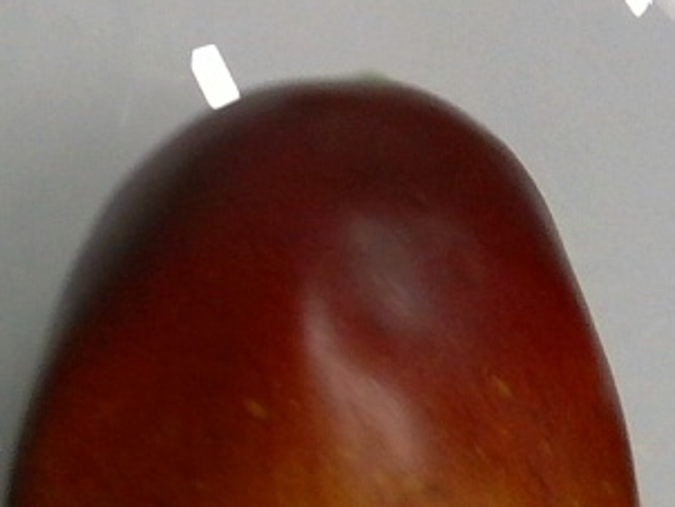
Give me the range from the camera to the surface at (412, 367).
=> about 7.9 cm
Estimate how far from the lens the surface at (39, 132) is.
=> about 15.7 cm
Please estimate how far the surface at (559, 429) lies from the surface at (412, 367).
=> about 1.6 cm
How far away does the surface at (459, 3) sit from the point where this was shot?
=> about 18.6 cm
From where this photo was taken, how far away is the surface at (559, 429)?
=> about 8.5 cm
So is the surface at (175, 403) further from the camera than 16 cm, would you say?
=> no
